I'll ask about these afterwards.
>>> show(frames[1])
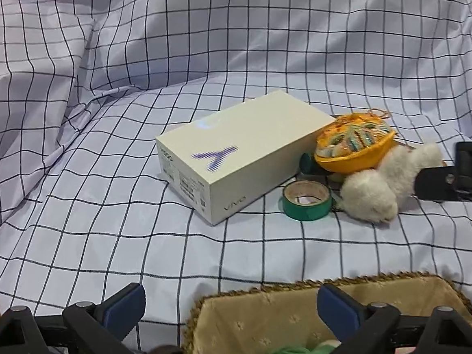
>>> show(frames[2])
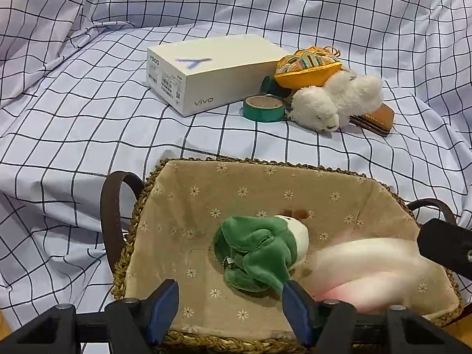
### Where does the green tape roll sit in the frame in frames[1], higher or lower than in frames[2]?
lower

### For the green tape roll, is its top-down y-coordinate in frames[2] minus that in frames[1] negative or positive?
negative

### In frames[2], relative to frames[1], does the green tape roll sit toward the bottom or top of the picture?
top

